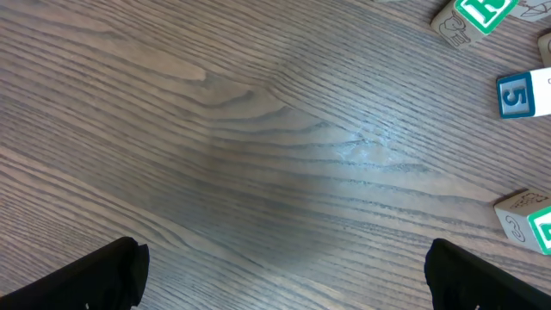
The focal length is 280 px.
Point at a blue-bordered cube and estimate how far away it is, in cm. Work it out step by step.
Pixel: (525, 87)
Edges: (523, 73), (528, 116)
Size in pixels = √((528 − 523)² + (116 − 73)²) = 43 px
Real size ≈ 2.9 cm
Depth = focal length × real size / size in pixels = 280 × 2.9 / 43 = 18.9 cm
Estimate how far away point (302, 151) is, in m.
0.219
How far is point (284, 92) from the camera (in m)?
0.217
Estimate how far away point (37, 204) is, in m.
0.231
